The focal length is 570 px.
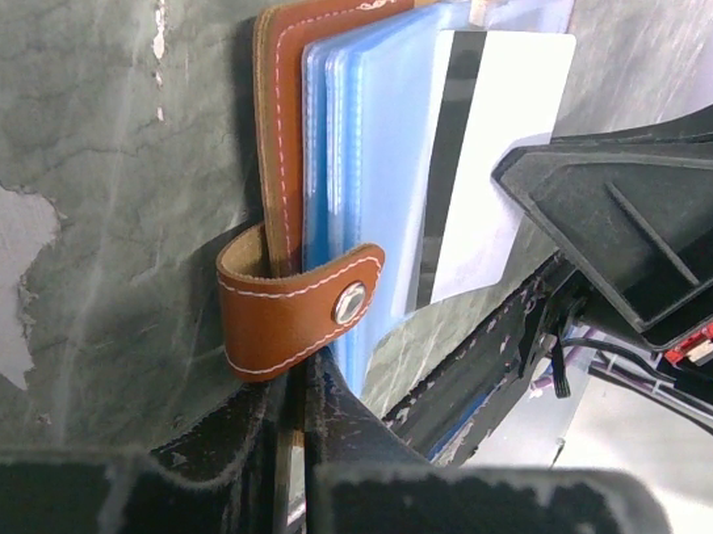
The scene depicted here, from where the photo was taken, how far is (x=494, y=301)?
0.952 feet

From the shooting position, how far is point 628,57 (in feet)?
1.034

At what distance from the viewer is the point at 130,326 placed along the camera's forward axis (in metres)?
0.105

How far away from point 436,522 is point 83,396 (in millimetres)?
90

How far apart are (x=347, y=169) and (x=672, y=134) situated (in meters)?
0.139

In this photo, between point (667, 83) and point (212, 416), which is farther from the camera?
point (667, 83)

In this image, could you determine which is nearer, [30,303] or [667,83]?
[30,303]

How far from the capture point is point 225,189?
0.112 metres

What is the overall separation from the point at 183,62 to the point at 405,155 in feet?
0.192

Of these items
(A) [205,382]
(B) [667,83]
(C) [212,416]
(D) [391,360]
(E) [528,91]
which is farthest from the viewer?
(B) [667,83]

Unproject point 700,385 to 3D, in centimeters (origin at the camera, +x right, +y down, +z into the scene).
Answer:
(21.0, 7.3, 35.5)

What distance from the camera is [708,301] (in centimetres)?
19.4

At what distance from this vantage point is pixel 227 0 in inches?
3.78

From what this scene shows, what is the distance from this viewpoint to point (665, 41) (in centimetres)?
37.3

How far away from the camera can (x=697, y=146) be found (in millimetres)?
184

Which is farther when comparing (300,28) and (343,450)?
(300,28)

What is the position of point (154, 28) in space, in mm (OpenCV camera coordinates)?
(-32, -37, 87)

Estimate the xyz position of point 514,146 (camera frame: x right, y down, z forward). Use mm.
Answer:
(49, -37, 181)

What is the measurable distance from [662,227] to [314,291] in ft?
0.480

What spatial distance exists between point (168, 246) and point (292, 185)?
0.085ft

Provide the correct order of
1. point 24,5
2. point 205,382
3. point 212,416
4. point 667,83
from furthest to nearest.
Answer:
point 667,83, point 205,382, point 212,416, point 24,5

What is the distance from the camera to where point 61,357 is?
0.311 ft

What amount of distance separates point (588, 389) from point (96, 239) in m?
1.063
